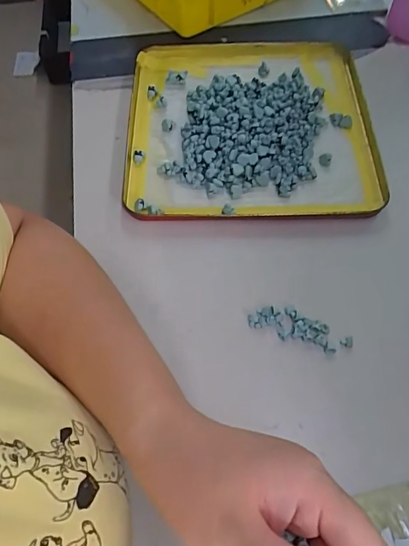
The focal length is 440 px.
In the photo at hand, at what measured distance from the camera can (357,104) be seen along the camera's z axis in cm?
45.0

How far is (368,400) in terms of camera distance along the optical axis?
0.316 m

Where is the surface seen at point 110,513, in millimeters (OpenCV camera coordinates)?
(-47, 119, 215)

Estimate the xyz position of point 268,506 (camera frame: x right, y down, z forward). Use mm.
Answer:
(26, 94, 175)

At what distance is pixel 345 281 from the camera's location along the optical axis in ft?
1.168

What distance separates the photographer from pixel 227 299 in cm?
35.4

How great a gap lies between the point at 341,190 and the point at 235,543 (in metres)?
0.316

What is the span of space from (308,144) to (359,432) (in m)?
0.267

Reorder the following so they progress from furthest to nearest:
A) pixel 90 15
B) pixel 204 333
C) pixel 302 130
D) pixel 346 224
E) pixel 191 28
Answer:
pixel 90 15 > pixel 191 28 > pixel 302 130 > pixel 346 224 > pixel 204 333

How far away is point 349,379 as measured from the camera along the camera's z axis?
1.057 feet

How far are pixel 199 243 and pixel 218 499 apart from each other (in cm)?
23.6

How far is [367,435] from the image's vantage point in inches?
11.99

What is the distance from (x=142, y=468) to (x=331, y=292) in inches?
8.25

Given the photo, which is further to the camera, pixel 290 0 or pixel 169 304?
pixel 290 0

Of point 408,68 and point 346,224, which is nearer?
point 346,224

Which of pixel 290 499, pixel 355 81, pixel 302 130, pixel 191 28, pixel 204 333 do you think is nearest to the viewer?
pixel 290 499

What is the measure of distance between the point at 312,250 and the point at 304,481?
22.6 centimetres

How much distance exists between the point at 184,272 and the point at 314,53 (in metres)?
0.318

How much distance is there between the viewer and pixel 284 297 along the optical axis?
34.8 cm

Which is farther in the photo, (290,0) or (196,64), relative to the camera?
(290,0)

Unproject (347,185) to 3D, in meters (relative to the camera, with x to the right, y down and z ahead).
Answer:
(0.132, -0.081, 0.403)

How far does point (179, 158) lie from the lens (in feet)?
1.380

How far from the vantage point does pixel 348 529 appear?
16.8 centimetres
